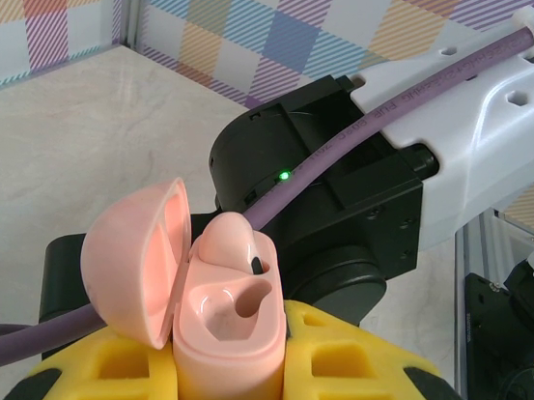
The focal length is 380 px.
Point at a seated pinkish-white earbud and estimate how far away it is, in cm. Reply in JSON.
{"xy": [226, 244], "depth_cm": 8.3}
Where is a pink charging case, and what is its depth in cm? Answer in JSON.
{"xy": [149, 281], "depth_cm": 6.8}
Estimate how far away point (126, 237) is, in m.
0.069
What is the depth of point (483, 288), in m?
0.510
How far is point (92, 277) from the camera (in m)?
0.068
